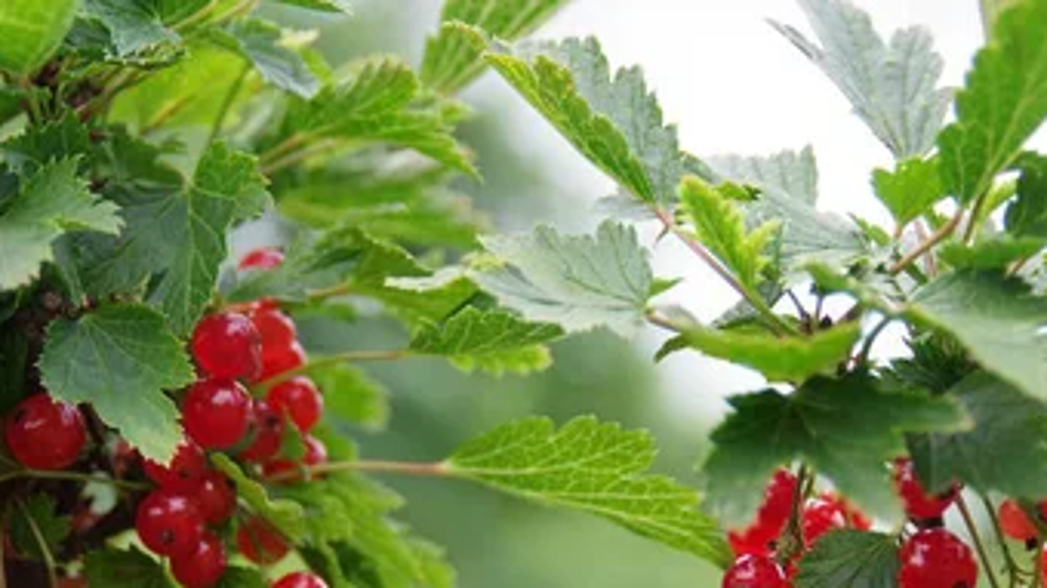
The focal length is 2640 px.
(1) Is the green leaf at [589, 478] out past 900mm from the camera?
[A] No
[B] Yes
Solution: A
(2) Distance of the surface at [324, 253] from the lens?
[A] 832mm
[B] 202mm
[C] 409mm
[D] 99mm
Solution: C
(3) Looking at this photo, what's the depth of the surface at [774, 272]?
[A] 1062mm
[B] 616mm
[C] 357mm
[D] 1830mm
Solution: C
(4) From the camera, how far is the surface at [1, 232]?
[A] 529mm
[B] 358mm
Solution: B
(5) Work out how far the surface at [888, 549] is from the camera's viewpoint.
[A] 359mm
[B] 189mm
[C] 684mm
[D] 99mm
Solution: A
